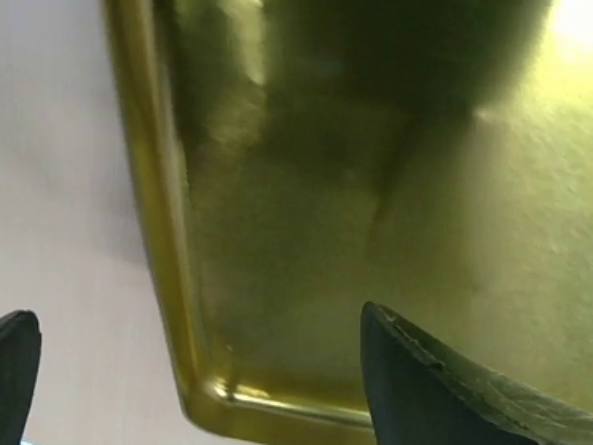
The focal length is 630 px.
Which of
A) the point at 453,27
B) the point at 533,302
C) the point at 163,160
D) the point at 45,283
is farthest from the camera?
the point at 45,283

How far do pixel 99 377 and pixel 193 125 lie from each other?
0.135 meters

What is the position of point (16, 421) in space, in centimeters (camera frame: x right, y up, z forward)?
(-5.8, -4.1, 12.3)

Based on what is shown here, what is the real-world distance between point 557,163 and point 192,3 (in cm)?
7.9

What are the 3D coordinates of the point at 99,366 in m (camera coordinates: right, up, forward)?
(-0.073, -0.053, 0.225)

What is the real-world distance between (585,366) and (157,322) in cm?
12.5

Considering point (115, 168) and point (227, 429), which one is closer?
point (115, 168)

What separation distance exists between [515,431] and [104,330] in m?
0.157

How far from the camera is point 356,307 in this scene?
17.6 cm

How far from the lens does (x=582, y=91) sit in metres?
0.121

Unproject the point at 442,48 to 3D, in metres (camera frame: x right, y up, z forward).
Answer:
(0.026, 0.031, 0.118)

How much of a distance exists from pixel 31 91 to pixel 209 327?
0.292 ft

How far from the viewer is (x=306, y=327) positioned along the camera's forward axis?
0.187 m

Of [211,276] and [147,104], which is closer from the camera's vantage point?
[147,104]

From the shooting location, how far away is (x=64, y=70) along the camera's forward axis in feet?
0.429

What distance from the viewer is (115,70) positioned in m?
0.128

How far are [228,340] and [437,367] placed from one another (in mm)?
103

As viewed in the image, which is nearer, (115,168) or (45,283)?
(115,168)

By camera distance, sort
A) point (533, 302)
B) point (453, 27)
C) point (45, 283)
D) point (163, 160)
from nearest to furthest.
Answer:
point (453, 27), point (163, 160), point (533, 302), point (45, 283)

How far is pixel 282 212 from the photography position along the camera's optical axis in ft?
0.504

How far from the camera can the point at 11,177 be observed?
158 mm

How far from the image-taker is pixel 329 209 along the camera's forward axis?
151mm

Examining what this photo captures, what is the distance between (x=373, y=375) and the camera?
137 millimetres
